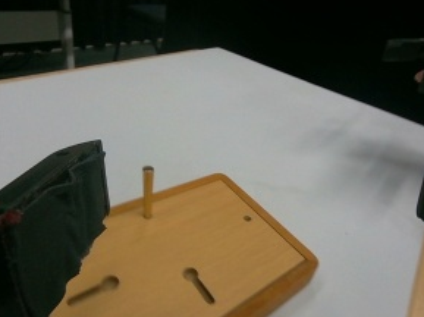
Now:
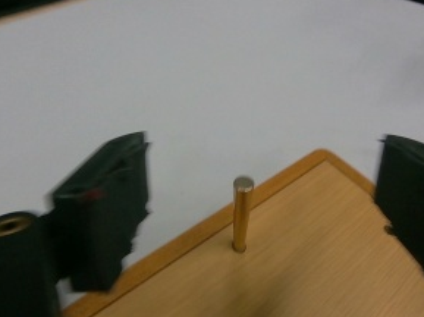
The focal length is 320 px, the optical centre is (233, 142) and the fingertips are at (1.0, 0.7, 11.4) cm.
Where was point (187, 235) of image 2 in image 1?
[116, 207]
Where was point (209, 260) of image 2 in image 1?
[126, 220]
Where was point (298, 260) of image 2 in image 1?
[182, 226]
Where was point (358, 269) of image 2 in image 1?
[218, 234]
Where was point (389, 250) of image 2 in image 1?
[242, 228]
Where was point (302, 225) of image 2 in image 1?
[191, 210]
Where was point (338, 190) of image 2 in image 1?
[222, 195]
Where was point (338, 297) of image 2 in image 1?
[200, 245]
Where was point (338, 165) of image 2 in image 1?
[228, 183]
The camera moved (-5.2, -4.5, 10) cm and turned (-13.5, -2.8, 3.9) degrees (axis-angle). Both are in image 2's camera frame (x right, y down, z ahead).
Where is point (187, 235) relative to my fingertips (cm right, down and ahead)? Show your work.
In image 1: (116, 207)
Lens distortion: small
With the camera's turn undone = (116, 207) rotated by (13.5, 2.8, -3.9) degrees = (138, 137)
Parallax in y = 137 - 235 = -98 px
Pixels from centre = 137 - 142 = -5 px
Depth = (focal length * move down - pixels from centre * move ahead) / parallax = (320 * (-4.5) - (-5) * 10) / (-98) = (-1440 - (-50)) / (-98) = -1390 / (-98) = 14.2 cm
Right of the camera = (x - centre x) * depth / focal length = (187 - 233) * 14.2 / 320 = -2.0 cm
Down from the camera = (y - centre y) * depth / focal length = (235 - 142) * 14.2 / 320 = 4.1 cm
Offset = (right, down, depth) - fingertips = (-2.0, 4.1, 14.2) - (1.0, 0.7, 11.4) = (-3.0, 3.4, 2.8) cm
Between the fingers? no
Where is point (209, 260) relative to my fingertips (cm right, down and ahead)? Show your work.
In image 1: (126, 220)
Lens distortion: small
With the camera's turn undone = (126, 220) rotated by (13.5, 2.8, -3.9) degrees = (149, 149)
Parallax in y = 149 - 260 = -111 px
Pixels from centre = 149 - 142 = 7 px
Depth = (focal length * move down - pixels from centre * move ahead) / parallax = (320 * (-4.5) - 7 * 10) / (-111) = (-1440 - 70) / (-111) = -1510 / (-111) = 13.6 cm
Right of the camera = (x - centre x) * depth / focal length = (209 - 233) * 13.6 / 320 = -1.0 cm
Down from the camera = (y - centre y) * depth / focal length = (260 - 142) * 13.6 / 320 = 5.0 cm
Offset = (right, down, depth) - fingertips = (-1.0, 5.0, 13.6) - (1.0, 0.7, 11.4) = (-2.0, 4.3, 2.2) cm
Between the fingers? no
